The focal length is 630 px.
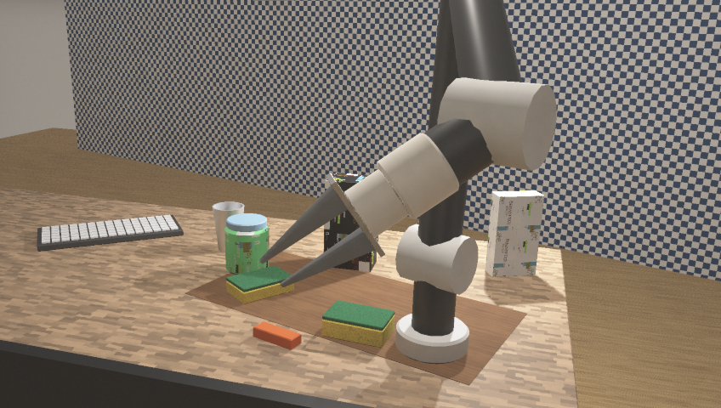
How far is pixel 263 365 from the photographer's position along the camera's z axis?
3.033 feet

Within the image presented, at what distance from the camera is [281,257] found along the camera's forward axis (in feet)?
4.400

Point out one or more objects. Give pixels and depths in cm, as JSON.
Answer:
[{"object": "jar", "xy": [246, 242], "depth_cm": 121.5}, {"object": "keyboard", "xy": [107, 232], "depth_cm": 142.5}, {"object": "block", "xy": [276, 335], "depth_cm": 97.7}, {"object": "box", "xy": [513, 233], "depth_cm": 125.6}]

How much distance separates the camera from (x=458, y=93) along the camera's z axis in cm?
64.3

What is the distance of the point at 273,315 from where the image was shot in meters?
1.078

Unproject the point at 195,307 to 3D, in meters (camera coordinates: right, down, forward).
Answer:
(-0.287, 0.179, 1.102)

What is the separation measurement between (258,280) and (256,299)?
38mm

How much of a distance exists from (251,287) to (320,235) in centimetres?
39.3

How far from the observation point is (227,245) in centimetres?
123.4

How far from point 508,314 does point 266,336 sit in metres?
0.421

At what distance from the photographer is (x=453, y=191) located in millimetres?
645

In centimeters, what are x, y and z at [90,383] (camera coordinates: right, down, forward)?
(-30.6, 20.4, 72.1)

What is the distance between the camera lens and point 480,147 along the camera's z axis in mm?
625

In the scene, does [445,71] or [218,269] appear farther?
[218,269]

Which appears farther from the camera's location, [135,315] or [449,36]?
[135,315]

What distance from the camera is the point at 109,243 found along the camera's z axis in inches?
54.91

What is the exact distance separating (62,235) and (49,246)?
0.179ft
